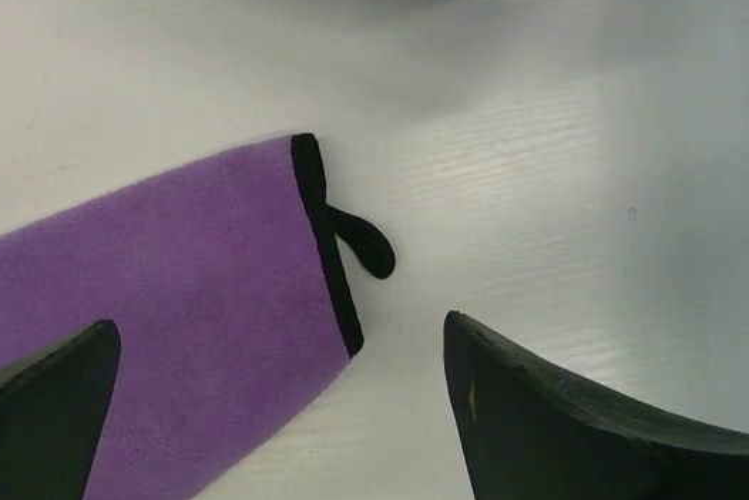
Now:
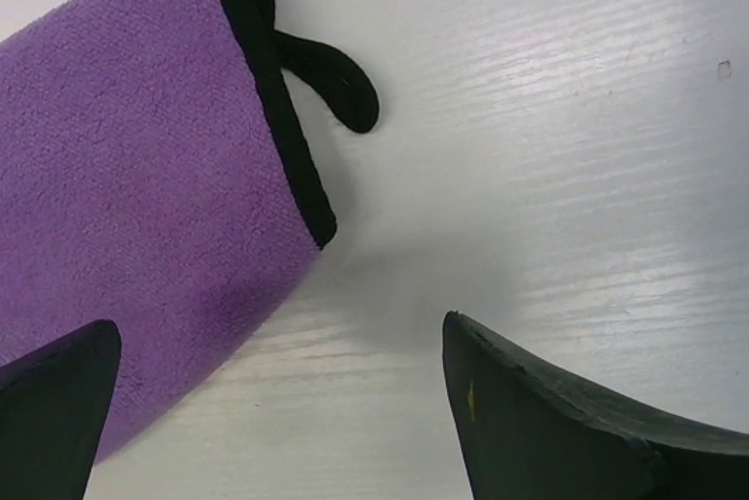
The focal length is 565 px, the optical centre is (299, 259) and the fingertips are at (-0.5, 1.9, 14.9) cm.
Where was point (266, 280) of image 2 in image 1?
[312, 380]
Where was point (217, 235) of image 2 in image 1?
[276, 345]
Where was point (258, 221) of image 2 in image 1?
[310, 338]
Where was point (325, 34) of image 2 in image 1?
[359, 210]
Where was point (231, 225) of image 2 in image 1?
[288, 339]
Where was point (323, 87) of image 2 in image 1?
[358, 247]
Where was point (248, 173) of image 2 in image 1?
[305, 304]
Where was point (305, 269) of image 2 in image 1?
[340, 374]
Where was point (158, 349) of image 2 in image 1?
[217, 429]
